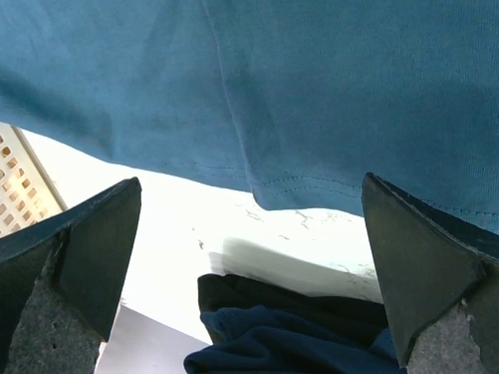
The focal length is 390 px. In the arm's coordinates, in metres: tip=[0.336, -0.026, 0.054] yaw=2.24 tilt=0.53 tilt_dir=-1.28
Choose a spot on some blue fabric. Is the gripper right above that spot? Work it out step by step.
Blue fabric: pixel (279, 49)
Spot straight below the gripper: (294, 126)
Offset right in the picture: about -0.010 m
Offset up in the picture: about 0.036 m
Picture right, in the arm's axes = (cos(yaw), sin(yaw)) = (cos(2.24), sin(2.24)) = (-0.620, 0.784)
Picture up, in the arm's axes = (-sin(yaw), cos(yaw)) = (-0.784, -0.620)
Move = offset right * picture right + offset up * picture up = -0.010 * (-0.620, 0.784) + 0.036 * (-0.784, -0.620) = (-0.022, -0.030) m
Goal = tip + move = (0.336, -0.026) + (-0.022, -0.030) = (0.314, -0.056) m
Distance to move = sqrt((-0.022)^2 + (-0.030)^2) = 0.037 m
Lined up (within 0.02 m)? 0.037 >= 0.02, so no
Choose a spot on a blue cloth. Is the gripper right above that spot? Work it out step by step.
Blue cloth: pixel (265, 339)
Spot straight below the gripper: (294, 126)
Offset right in the picture: about 0.012 m (as if seen from straight overhead; perspective puts the point's pixel left of the landing spot)
Offset up in the picture: about -0.105 m
Picture right, in the arm's axes = (cos(yaw), sin(yaw)) = (cos(2.24), sin(2.24)) = (-0.620, 0.784)
Picture up, in the arm's axes = (-sin(yaw), cos(yaw)) = (-0.784, -0.620)
Move = offset right * picture right + offset up * picture up = 0.012 * (-0.620, 0.784) + (-0.105) * (-0.784, -0.620) = (0.075, 0.075) m
Goal = tip + move = (0.336, -0.026) + (0.075, 0.075) = (0.411, 0.049) m
Distance to move = sqrt(0.075^2 + 0.075^2) = 0.106 m
Lined up (within 0.02 m)? 0.106 >= 0.02, so no
